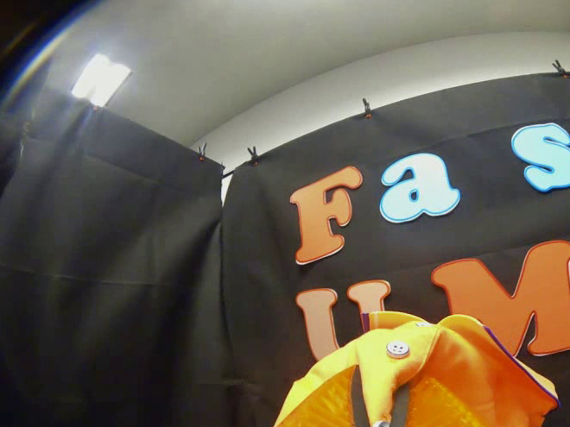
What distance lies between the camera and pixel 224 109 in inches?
105.02

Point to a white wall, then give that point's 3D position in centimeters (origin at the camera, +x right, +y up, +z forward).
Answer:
[372,76], at (51.4, 113.1, 172.2)

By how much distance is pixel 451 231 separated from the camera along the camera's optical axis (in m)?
0.657

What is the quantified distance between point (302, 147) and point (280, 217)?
404 millimetres

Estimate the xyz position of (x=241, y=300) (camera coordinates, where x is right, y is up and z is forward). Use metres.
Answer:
(-0.177, -0.356, 1.003)

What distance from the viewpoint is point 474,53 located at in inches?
50.61

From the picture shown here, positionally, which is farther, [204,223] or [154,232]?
[204,223]

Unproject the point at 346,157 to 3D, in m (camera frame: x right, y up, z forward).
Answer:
(0.226, 0.252, 1.063)

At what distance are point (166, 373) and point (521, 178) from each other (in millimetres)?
1277

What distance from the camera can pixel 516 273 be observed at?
19.27 inches

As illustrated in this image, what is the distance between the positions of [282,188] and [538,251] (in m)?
0.969

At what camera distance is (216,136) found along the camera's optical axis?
2765 mm

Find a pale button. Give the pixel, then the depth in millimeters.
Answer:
[397,349], 109 millimeters

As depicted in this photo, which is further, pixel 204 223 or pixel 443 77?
pixel 443 77

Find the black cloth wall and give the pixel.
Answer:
(104, 274)

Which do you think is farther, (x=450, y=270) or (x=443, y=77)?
(x=443, y=77)

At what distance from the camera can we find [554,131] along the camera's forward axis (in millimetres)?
564

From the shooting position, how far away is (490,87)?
2.666 feet

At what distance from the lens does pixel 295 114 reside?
1.998 m

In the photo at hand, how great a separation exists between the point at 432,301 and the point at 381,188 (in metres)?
0.451
